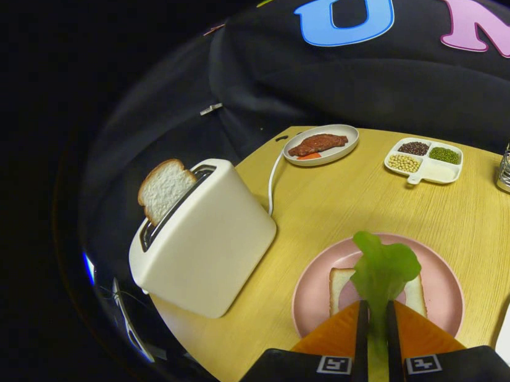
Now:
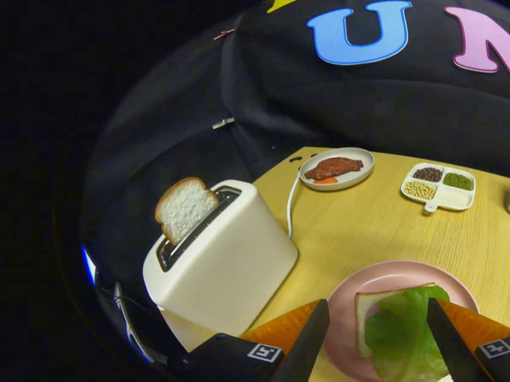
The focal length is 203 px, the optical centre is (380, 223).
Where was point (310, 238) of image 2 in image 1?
[290, 213]
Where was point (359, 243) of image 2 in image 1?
[338, 217]
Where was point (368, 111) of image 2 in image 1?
[354, 88]
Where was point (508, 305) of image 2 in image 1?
[495, 286]
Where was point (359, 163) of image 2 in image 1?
[344, 139]
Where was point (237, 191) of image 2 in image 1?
[213, 169]
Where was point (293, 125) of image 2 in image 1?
[281, 107]
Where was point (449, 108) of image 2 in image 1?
[437, 84]
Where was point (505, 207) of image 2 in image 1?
[494, 183]
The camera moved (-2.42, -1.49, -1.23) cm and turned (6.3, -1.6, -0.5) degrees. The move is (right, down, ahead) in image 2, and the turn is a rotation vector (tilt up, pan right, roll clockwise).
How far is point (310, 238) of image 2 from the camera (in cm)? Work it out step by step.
Same point in image 1: (290, 213)
Lens distortion: too large to triangulate
Estimated depth ≈ 35.9 cm
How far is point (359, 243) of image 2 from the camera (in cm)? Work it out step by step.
Same point in image 1: (338, 217)
Lens distortion: small
With the camera's turn undone = (338, 217) rotated by (-6.3, 1.6, 0.5) degrees = (344, 239)
Parallax in x = 344 - 359 = -15 px
Pixels from centre = 344 - 380 = -36 px
Depth = (focal length × move right - pixels from centre × move ahead) / parallax = (203 × (-2.42) - (-36) × (-1.23)) / (-15) = (-491.26 - 44.28) / (-15) = -535.54 / (-15) = 35.7 cm
